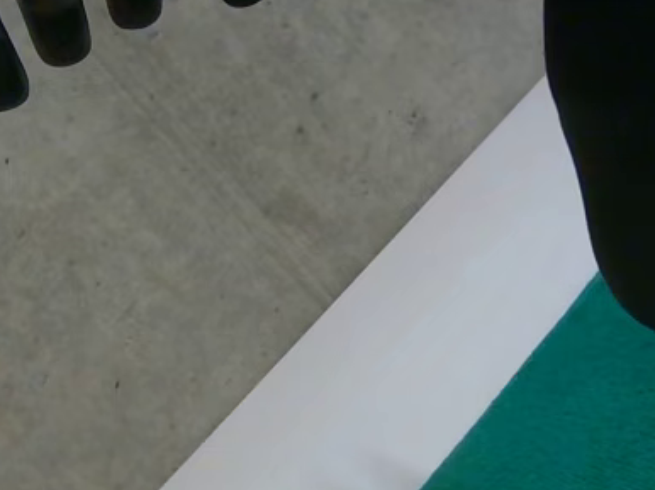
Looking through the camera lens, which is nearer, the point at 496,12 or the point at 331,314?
the point at 331,314

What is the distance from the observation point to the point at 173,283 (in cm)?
63.3

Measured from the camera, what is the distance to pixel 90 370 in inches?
23.56

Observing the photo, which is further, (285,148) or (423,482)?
(285,148)

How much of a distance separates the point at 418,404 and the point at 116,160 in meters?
0.367

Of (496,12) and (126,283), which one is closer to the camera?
(126,283)

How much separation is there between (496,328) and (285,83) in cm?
36.7

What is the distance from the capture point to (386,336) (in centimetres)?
53.9

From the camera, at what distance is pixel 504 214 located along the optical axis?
56.6 centimetres

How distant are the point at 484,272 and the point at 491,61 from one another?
37.1cm

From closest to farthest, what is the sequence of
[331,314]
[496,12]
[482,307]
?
[482,307] → [331,314] → [496,12]

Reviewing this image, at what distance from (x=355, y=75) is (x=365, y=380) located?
0.357m

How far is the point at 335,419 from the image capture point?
0.485 meters

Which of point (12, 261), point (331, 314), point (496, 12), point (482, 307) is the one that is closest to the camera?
point (482, 307)

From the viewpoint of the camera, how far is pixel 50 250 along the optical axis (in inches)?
23.15

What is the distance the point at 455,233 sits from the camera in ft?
1.995

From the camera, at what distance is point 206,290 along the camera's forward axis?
646mm

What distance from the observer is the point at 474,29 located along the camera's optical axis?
2.565 ft

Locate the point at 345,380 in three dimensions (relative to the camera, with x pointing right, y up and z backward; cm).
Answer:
(1.3, -10.7, -52.6)

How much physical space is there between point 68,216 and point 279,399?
0.255m

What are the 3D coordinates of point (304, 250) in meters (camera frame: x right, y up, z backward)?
(-0.025, -0.005, -0.689)

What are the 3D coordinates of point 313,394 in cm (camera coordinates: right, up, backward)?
(-1.3, -12.3, -54.7)

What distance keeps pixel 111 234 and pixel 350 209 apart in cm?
24.9
